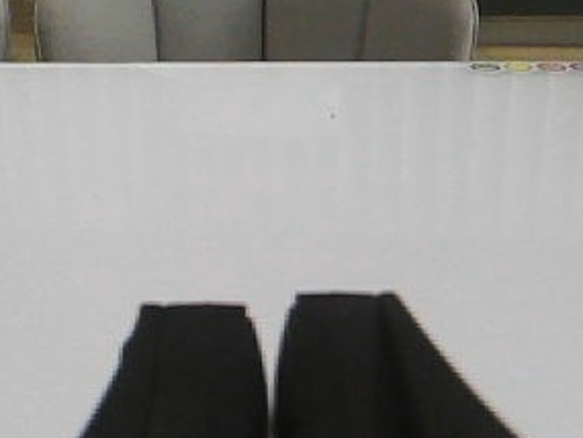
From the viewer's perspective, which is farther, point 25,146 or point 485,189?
point 25,146

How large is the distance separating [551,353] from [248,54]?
0.73 metres

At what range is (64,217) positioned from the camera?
0.61 meters

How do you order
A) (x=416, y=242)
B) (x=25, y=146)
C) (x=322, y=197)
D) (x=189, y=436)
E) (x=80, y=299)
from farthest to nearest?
(x=25, y=146)
(x=322, y=197)
(x=416, y=242)
(x=80, y=299)
(x=189, y=436)

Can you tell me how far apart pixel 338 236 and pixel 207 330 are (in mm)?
467

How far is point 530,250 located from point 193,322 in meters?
0.47

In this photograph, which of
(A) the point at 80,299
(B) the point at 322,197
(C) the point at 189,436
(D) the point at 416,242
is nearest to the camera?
(C) the point at 189,436

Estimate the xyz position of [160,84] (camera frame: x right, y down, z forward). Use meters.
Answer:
(-0.109, -0.111, 0.826)

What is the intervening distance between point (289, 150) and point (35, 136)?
0.19m

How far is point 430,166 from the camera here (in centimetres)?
67.5

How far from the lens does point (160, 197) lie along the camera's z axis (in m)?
0.63

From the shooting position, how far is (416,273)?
1.801 feet

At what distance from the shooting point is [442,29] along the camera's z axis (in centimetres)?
101.6

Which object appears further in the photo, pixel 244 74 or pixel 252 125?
pixel 244 74

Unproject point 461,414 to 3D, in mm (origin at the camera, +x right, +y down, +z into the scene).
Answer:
(16, 18, 97)

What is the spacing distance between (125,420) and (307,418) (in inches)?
0.71

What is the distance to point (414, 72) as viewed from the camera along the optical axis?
33.24 inches

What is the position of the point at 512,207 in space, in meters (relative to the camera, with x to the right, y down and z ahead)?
(0.133, -0.008, 0.619)

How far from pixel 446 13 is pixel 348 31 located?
5.33 inches

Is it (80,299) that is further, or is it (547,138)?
(547,138)

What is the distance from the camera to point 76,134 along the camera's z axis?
0.73 metres

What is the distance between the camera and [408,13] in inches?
41.21

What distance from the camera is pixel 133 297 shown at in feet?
1.72
